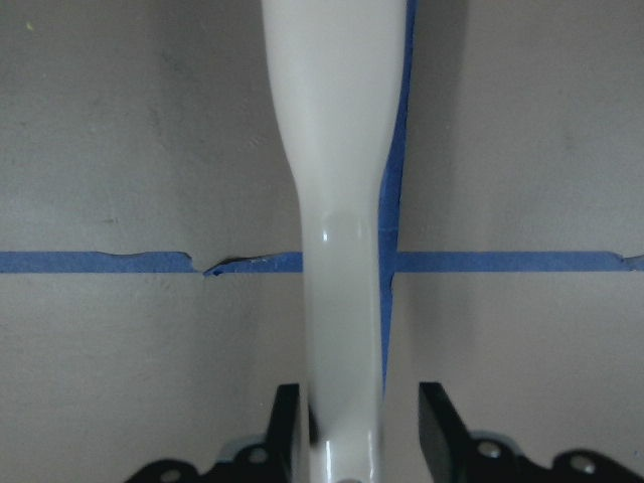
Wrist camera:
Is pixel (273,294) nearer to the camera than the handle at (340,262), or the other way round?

Going with the handle at (340,262).

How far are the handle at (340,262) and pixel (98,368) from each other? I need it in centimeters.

Around 14.8 cm, point to point.

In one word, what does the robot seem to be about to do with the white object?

Grasp

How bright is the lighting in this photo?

Fairly dim

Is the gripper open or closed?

The gripper is open, with a gap between its two fingers.

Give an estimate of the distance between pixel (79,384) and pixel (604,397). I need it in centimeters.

I'd say 26.0 cm.

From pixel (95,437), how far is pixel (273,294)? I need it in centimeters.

Estimated: 12.0 cm.

